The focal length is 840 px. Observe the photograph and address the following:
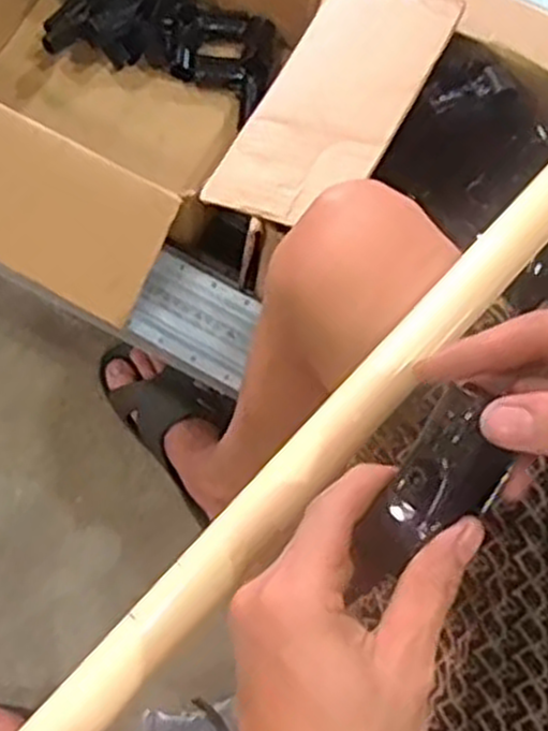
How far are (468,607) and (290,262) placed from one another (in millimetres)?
211

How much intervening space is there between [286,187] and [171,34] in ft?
0.972

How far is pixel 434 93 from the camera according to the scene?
82.5 centimetres

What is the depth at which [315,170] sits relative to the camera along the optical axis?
0.710 meters

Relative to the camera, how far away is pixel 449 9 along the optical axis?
28.79 inches

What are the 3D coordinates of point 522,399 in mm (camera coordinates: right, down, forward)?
(91, 12, 318)

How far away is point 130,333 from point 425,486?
0.504 metres

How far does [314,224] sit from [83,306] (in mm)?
355

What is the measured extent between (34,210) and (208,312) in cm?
18.8

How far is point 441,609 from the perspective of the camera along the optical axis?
12.52 inches

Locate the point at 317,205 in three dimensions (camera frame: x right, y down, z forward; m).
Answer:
(0.025, -0.093, 0.492)

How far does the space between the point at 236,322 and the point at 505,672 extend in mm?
439

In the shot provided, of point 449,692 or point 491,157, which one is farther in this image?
point 491,157

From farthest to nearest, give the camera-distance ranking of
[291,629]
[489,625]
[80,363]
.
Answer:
[80,363], [489,625], [291,629]

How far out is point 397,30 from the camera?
0.739m

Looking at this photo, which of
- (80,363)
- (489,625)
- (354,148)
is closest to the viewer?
(489,625)

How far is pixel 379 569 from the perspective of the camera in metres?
0.338

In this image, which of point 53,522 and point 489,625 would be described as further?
point 53,522

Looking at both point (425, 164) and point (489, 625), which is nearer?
point (489, 625)

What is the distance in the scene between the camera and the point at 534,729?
43.2cm

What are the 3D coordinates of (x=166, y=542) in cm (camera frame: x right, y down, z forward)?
(-11.3, 18.5, 88.4)

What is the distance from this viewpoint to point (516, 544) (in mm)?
435

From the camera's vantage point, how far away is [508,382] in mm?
362
